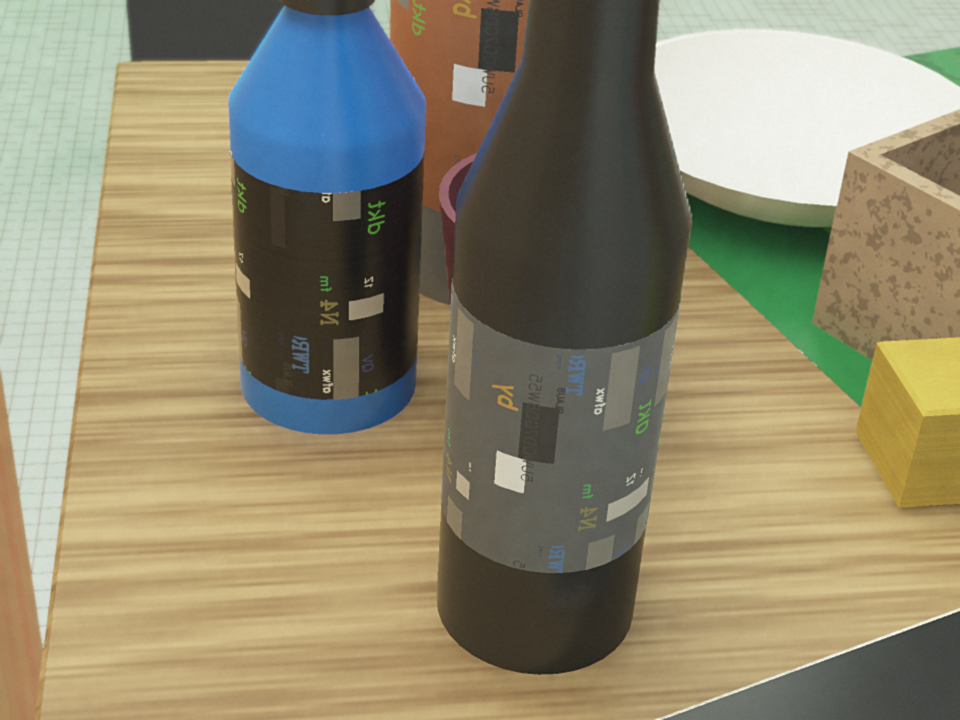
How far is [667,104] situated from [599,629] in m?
0.346

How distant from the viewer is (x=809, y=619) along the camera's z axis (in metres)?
0.484

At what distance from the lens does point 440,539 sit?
0.464m

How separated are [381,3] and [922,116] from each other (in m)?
2.450

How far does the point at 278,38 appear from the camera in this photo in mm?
484

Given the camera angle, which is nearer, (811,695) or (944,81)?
(811,695)

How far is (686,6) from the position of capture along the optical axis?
314.2cm

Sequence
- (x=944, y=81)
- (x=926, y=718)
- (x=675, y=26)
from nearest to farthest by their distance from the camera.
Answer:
(x=926, y=718) → (x=944, y=81) → (x=675, y=26)

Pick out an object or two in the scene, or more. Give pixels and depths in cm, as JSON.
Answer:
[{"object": "bowl", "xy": [785, 115], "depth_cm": 75.1}]

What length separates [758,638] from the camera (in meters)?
0.476

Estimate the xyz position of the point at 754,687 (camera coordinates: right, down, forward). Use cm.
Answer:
(7.8, 9.2, 44.8)

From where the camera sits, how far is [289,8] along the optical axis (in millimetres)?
481

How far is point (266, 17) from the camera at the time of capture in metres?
2.345

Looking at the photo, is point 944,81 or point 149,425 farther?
point 944,81

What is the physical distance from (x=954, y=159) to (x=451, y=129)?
19.5 cm

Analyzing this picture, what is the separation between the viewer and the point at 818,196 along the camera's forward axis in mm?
692

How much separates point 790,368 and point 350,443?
169mm

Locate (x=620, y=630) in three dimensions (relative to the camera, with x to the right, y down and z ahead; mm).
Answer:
(41, 79, 466)
